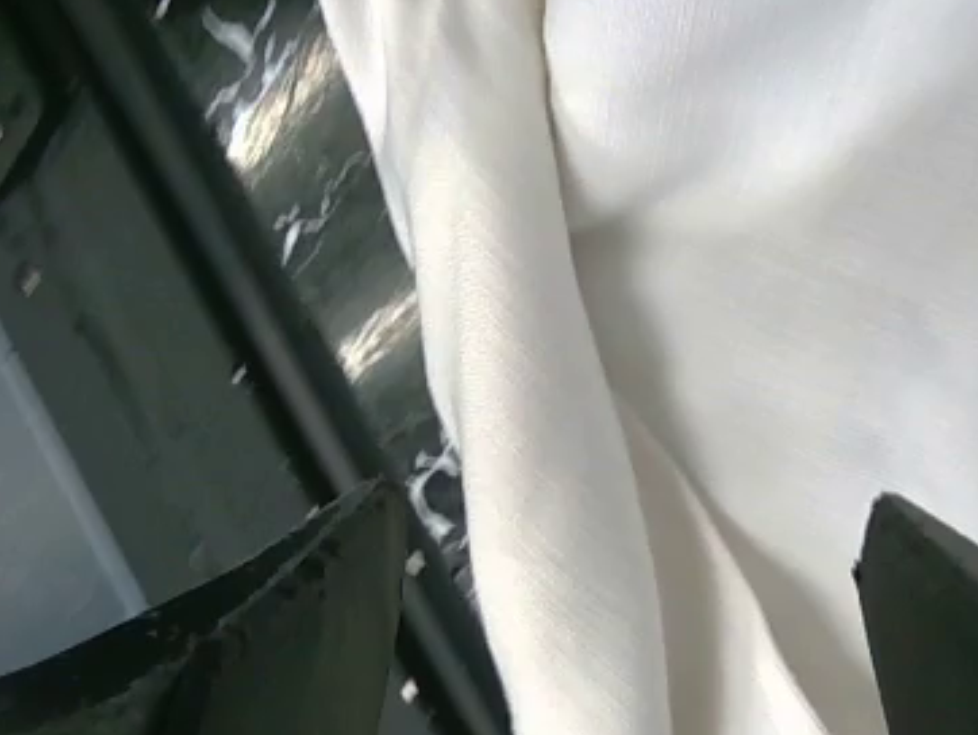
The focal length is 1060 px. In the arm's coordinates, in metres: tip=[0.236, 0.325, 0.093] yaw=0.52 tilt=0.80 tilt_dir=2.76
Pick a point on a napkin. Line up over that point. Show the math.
Napkin: at (917, 174)
Spot straight below the gripper: (852, 370)
Offset right in the image ≈ 0.012 m
Offset up in the image ≈ 0.041 m
Image right, in the arm's axes = (cos(yaw), sin(yaw)) = (cos(0.52), sin(0.52)) = (0.868, 0.497)
Image up, in the arm's axes = (-sin(yaw), cos(yaw)) = (-0.497, 0.868)
Move = offset right × image right + offset up × image up = 0.012 × (0.868, 0.497) + 0.041 × (-0.497, 0.868) = (-0.010, 0.042) m
Goal = tip + move = (0.236, 0.325) + (-0.010, 0.042) = (0.226, 0.367) m
Length of the move = √((-0.010)² + 0.042²) = 0.043 m
Lined up before the move (within 0.02 m)? 0.043 ≥ 0.02, so no
